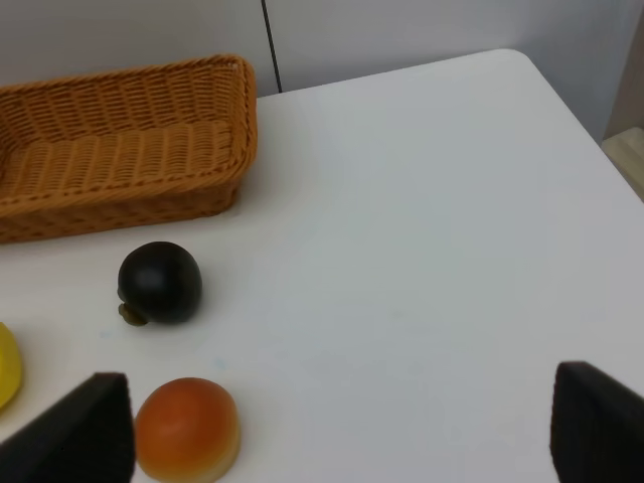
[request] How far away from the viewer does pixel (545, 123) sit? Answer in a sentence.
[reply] The z-distance from the camera to pixel (545, 123) is 22.4 in.
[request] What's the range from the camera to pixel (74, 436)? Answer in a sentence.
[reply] The distance from the camera to pixel (74, 436) is 3.7 in.
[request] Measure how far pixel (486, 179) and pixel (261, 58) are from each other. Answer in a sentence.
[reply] Taking depth into account, pixel (486, 179) and pixel (261, 58) are 10.7 in apart.
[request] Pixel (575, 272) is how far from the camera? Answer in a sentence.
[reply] Measured from the camera, pixel (575, 272) is 17.8 in away.
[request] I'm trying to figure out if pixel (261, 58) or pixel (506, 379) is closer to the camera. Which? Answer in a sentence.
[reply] Comparing pixel (261, 58) with pixel (506, 379), the nearer to the camera is pixel (506, 379).
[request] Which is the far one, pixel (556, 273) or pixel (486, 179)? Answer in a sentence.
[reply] In terms of distance to the camera, between pixel (556, 273) and pixel (486, 179) the larger belongs to pixel (486, 179).
